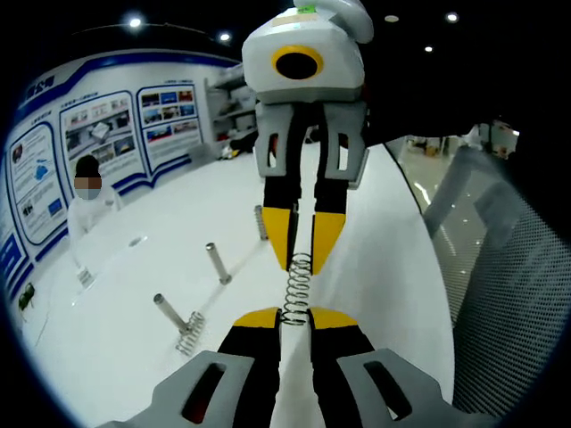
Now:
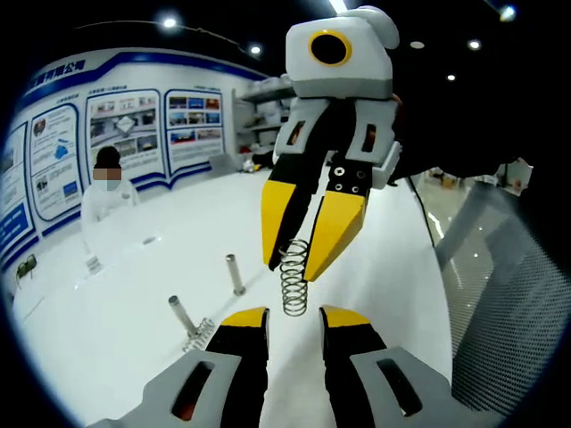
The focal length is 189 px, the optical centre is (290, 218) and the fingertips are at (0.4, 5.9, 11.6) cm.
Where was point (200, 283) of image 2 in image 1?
[185, 277]
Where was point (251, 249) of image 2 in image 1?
[235, 236]
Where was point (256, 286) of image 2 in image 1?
[241, 272]
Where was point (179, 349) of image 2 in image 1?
[173, 348]
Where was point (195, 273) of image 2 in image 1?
[180, 267]
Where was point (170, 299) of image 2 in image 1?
[155, 297]
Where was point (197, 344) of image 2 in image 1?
[190, 340]
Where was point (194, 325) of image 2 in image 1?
[184, 321]
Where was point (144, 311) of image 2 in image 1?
[136, 314]
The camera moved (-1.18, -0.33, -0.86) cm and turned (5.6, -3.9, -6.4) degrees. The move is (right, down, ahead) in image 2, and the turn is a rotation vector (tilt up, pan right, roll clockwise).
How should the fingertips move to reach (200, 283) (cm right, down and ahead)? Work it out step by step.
Match in image 1: (185, 277)
Lens distortion: too large to triangulate
Depth by eye: about 24.8 cm
Right of the camera: about -13.5 cm
Down from the camera: about 9.8 cm
From the fingertips = (right, down, depth) - fingertips = (-13.5, 9.8, 24.8) - (0.4, 5.9, 11.6) = (-13.9, 3.9, 13.2) cm
Would closing now pinch that exact spot? no
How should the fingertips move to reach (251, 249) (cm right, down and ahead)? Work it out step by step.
Match in image 1: (235, 236)
Lens distortion: small
With the camera's turn undone = (235, 236) rotated by (-5.6, 3.9, 6.4) degrees = (245, 249)
Disparity in x = 245 - 251 = -6 px, too small to triangulate
Depth by eye: about 34.1 cm
Right of the camera: about -7.3 cm
Down from the camera: about 5.6 cm
From the fingertips = (right, down, depth) - fingertips = (-7.3, 5.6, 34.1) - (0.4, 5.9, 11.6) = (-7.7, -0.3, 22.5) cm
Would closing now pinch that exact spot? no
